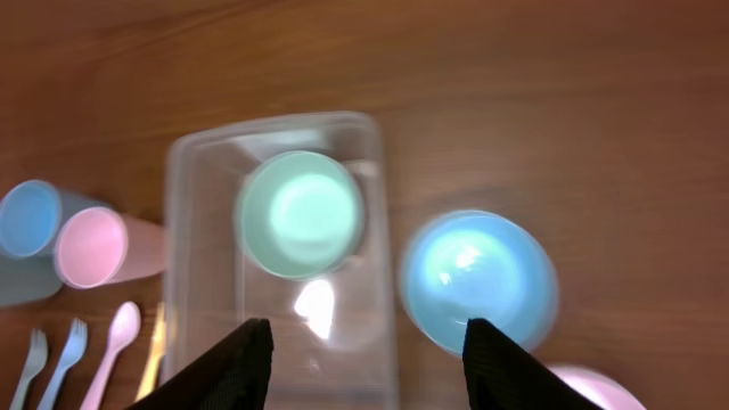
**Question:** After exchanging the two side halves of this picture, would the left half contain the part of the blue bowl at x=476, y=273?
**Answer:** Yes.

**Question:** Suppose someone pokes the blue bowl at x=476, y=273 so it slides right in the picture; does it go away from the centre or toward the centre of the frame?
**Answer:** Away from the centre.

